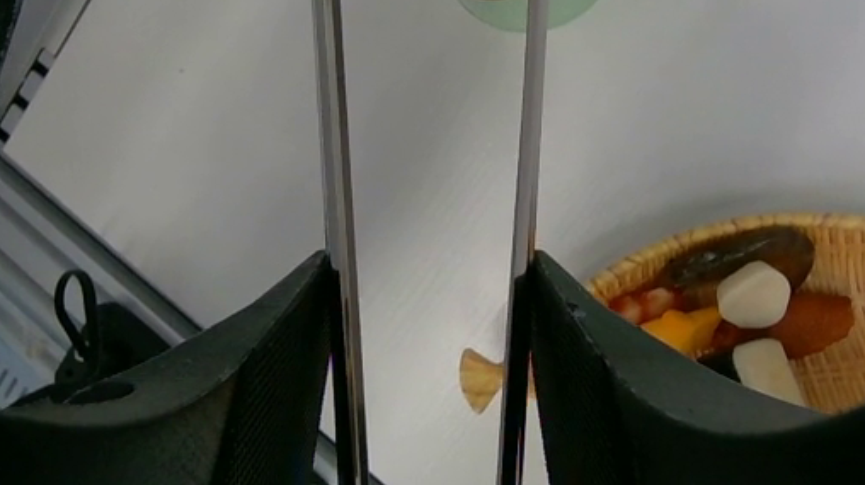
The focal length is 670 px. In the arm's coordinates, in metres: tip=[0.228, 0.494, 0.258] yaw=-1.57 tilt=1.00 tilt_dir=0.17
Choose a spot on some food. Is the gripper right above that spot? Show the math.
Food: pixel (753, 296)
Going straight down, the gripper lands at: (537, 247)
Offset right in the image ~ 0.106 m
Offset up in the image ~ -0.021 m
Image right, in the arm's axes = (cos(yaw), sin(yaw)) = (cos(-1.57), sin(-1.57)) = (0.001, -1.000)
Image up, in the arm's axes = (-sin(yaw), cos(yaw)) = (1.000, 0.001)
Move = offset right * image right + offset up * image up = 0.106 * (0.001, -1.000) + (-0.021) * (1.000, 0.001) = (-0.021, -0.106) m
New position = tip + move = (0.228, 0.494) + (-0.021, -0.106) = (0.207, 0.388) m
Length of the move = sqrt((-0.021)**2 + (-0.106)**2) = 0.108 m
Lined up (within 0.02 m)? 0.108 >= 0.02, so no
